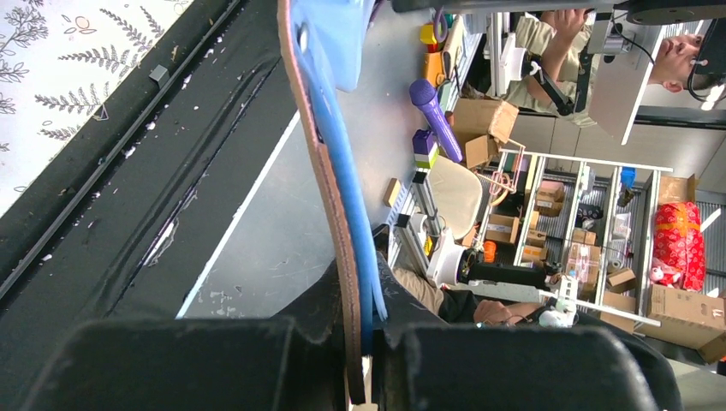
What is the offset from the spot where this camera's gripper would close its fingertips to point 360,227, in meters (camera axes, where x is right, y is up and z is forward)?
(0.001, 0.015, -0.076)

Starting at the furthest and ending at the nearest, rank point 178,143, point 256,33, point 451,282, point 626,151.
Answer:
point 626,151 → point 451,282 → point 256,33 → point 178,143

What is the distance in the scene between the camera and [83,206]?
0.832 feet

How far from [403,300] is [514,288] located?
0.97 m

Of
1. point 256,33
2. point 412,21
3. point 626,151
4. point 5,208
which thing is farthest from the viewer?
point 626,151

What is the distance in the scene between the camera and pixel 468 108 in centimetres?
318.3

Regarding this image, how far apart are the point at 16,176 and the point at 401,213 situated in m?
0.62

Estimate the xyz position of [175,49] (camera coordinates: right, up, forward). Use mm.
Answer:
(-152, 128, 292)

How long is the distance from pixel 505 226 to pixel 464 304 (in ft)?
10.20

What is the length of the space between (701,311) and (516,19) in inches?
120.17

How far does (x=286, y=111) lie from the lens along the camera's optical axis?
1.343 ft

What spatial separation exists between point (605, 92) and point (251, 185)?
973 mm

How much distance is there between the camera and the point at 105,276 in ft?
0.90

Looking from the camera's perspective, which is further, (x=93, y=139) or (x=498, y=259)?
(x=498, y=259)

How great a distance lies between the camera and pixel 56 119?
0.757ft

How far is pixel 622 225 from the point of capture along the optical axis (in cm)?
359.3

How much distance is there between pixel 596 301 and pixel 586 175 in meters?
1.32

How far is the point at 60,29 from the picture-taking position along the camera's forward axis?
0.22 metres

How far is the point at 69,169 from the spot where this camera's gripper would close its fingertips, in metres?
0.22

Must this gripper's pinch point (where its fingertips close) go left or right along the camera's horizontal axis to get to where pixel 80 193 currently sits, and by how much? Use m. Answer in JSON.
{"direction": "left", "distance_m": 0.194}

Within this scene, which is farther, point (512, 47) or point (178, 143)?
point (512, 47)

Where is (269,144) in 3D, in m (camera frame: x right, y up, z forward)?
(-0.103, 0.070, 0.396)

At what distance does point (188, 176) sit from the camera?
1.052ft

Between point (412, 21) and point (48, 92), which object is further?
point (412, 21)

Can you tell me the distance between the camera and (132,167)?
277 mm

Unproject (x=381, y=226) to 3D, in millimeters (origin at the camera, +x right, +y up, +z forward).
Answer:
(31, -32, 686)

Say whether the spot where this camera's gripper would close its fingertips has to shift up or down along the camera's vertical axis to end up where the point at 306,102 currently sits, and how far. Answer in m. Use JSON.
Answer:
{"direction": "up", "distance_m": 0.038}
